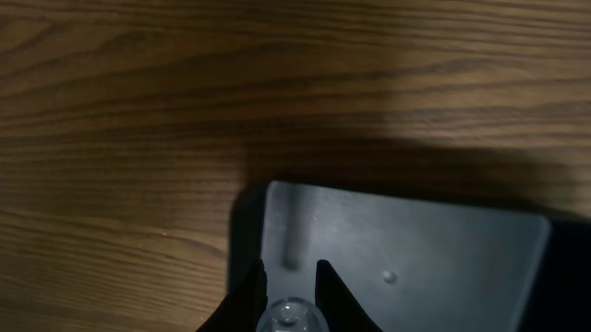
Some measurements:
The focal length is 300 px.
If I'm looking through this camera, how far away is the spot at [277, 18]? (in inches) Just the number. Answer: 6.3
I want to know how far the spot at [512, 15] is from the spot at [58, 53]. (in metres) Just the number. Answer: 0.255
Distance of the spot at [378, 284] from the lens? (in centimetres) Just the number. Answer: 18.3
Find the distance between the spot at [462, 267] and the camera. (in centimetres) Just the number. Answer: 17.6
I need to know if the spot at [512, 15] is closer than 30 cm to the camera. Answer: yep
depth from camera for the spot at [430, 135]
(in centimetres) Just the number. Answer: 16.4
